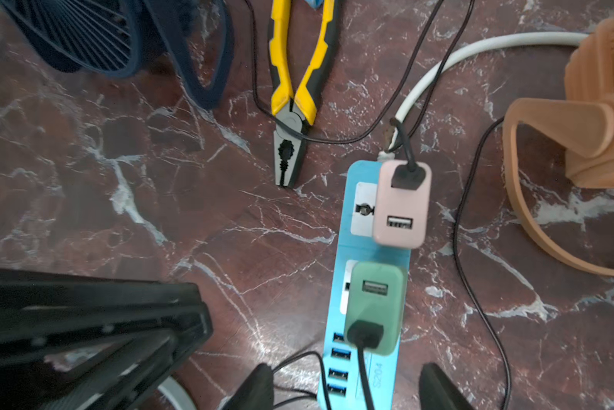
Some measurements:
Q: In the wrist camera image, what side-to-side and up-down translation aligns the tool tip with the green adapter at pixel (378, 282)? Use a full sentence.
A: The horizontal and vertical correction to target the green adapter at pixel (378, 282) is 1.5cm to the right and 1.0cm up.
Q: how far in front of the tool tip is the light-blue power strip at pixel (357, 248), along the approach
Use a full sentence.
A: Ignoring sideways offset, the light-blue power strip at pixel (357, 248) is ahead of the fingertips along the tool axis by 8.8cm.
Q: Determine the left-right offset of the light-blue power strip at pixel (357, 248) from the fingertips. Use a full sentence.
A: The side offset from the fingertips to the light-blue power strip at pixel (357, 248) works out to 0.7cm to the right.
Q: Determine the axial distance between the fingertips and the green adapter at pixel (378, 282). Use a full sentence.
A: For the fingertips to be even with the green adapter at pixel (378, 282), the arm must advance 3.9cm.
